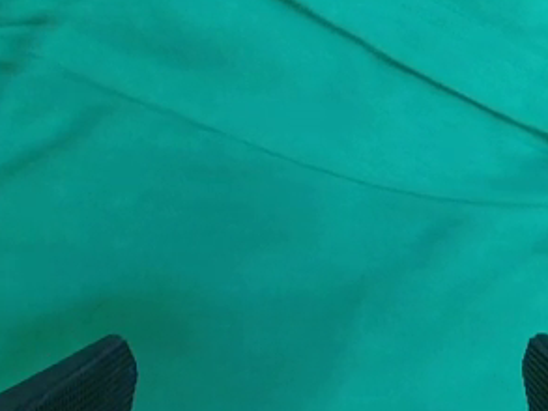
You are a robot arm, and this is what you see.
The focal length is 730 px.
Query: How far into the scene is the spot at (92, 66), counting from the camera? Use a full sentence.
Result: The camera sees the spot at (92, 66) at a depth of 8.0in.
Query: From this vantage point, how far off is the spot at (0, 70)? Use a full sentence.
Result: The camera's distance to the spot at (0, 70) comes out to 7.9in.
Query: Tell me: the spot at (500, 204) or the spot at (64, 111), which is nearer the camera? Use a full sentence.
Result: Of the spot at (500, 204) and the spot at (64, 111), the lower depth value goes to the spot at (64, 111).
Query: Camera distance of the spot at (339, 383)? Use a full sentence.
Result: The spot at (339, 383) is at a depth of 8.9in.
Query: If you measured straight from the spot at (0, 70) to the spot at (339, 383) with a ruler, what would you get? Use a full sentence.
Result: Going straight from the spot at (0, 70) to the spot at (339, 383) covers 5.2in.
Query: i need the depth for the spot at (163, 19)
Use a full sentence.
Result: In camera coordinates, the spot at (163, 19) has a depth of 8.1in.
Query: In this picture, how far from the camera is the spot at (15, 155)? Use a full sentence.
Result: Looking through the camera, the spot at (15, 155) is about 8.0in away.
